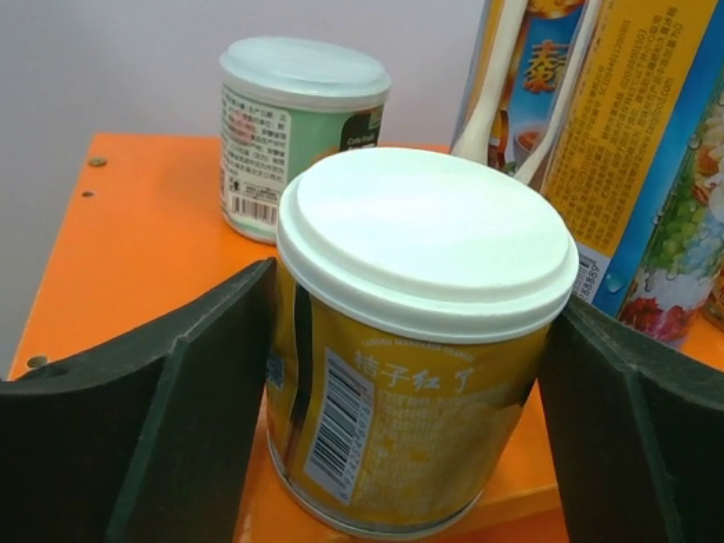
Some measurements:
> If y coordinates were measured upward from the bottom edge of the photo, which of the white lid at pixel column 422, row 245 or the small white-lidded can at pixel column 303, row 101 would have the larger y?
the small white-lidded can
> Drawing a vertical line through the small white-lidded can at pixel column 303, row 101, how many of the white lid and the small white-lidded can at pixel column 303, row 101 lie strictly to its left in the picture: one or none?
none
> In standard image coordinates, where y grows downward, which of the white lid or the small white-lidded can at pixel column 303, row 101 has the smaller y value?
the small white-lidded can
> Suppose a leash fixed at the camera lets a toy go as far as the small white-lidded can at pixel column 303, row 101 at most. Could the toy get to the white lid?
yes
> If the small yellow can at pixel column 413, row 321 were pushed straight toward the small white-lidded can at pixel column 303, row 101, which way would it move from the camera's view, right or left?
left
